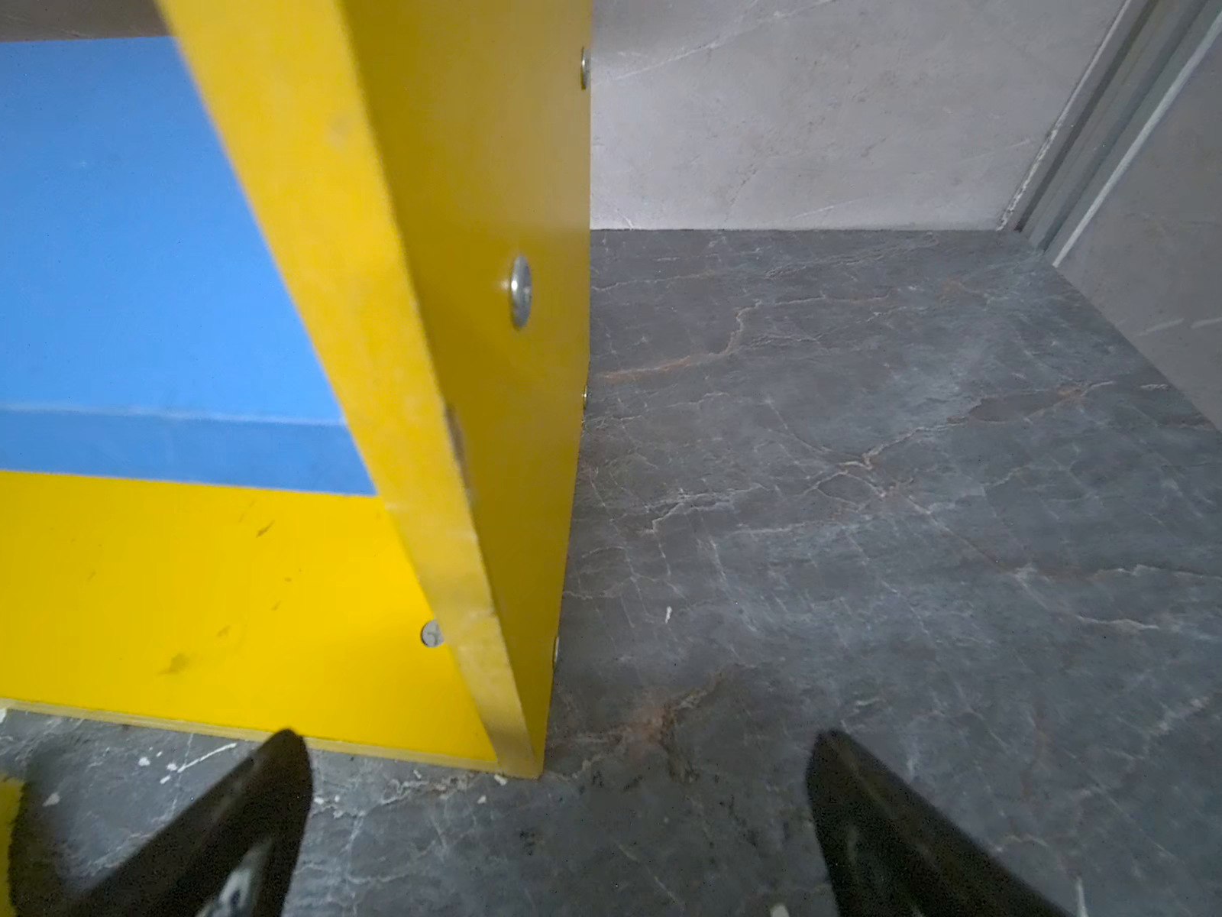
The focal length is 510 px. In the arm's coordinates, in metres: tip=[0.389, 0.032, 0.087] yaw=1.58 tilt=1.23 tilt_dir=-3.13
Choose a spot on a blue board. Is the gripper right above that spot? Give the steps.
Blue board: at (81, 329)
Where the gripper would land: (561, 840)
Error right in the image ~ -0.072 m
Error up in the image ~ 0.042 m
Image right, in the arm's axes = (cos(yaw), sin(yaw)) = (cos(1.58), sin(1.58)) = (-0.009, 1.000)
Image up, in the arm's axes = (-sin(yaw), cos(yaw)) = (-1.000, -0.009)
Move = error right * image right + error up * image up = -0.072 * (-0.009, 1.000) + 0.042 * (-1.000, -0.009) = (-0.041, -0.072) m
New position = tip + move = (0.389, 0.032) + (-0.041, -0.072) = (0.348, -0.040) m
Distance to move = sqrt((-0.041)**2 + (-0.072)**2) = 0.083 m
Lined up (within 0.02 m)? 0.083 >= 0.02, so no
